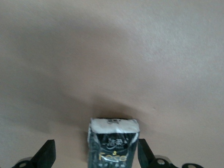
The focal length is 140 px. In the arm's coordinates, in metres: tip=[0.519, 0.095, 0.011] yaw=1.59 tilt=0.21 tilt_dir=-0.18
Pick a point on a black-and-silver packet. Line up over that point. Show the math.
Black-and-silver packet: pixel (113, 148)
Spot straight below the gripper: (96, 142)
Gap right in the image ≈ 0.019 m
Gap up in the image ≈ 0.005 m (measured parallel to the ground, though from here the point appears below the landing spot)
Image right, in the arm's axes = (cos(yaw), sin(yaw)) = (cos(1.59), sin(1.59)) = (-0.019, 1.000)
Image up, in the arm's axes = (-sin(yaw), cos(yaw)) = (-1.000, -0.019)
Move = gap right × image right + gap up × image up = 0.019 × (-0.019, 1.000) + 0.005 × (-1.000, -0.019) = (-0.005, 0.019) m
Goal = tip + move = (0.519, 0.095) + (-0.005, 0.019) = (0.514, 0.114) m
Length of the move = √((-0.005)² + 0.019²) = 0.01965 m
Already lined up (within 0.02 m)? 0.01965 < 0.02, so yes
